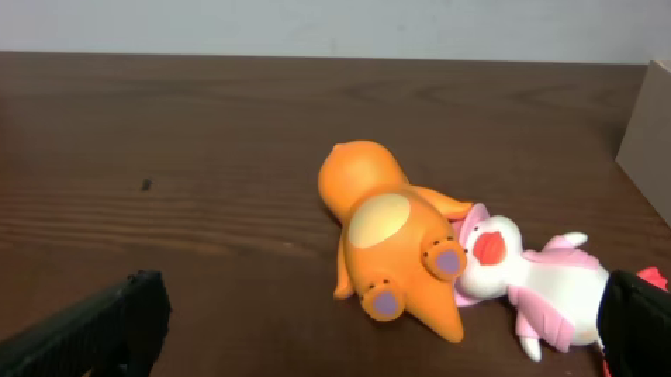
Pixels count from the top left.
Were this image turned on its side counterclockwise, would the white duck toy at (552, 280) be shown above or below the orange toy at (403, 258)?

Above.

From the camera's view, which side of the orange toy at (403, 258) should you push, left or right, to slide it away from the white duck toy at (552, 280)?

Right.

